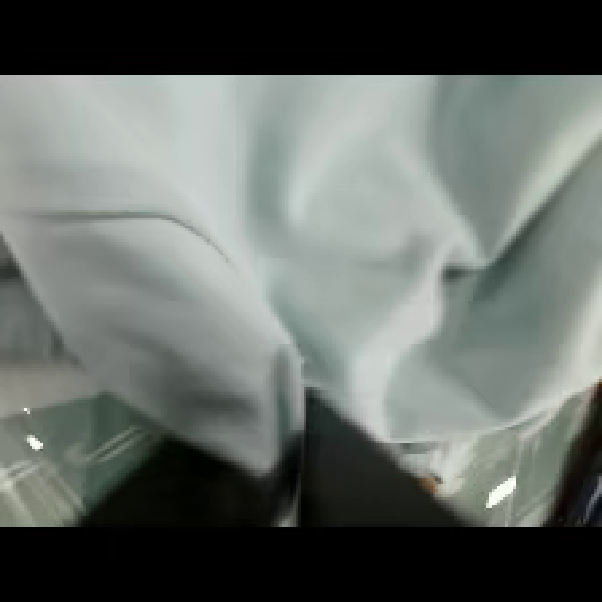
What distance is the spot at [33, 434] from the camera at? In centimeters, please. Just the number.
17
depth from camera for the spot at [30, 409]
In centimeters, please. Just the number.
17
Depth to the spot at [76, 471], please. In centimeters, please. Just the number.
19
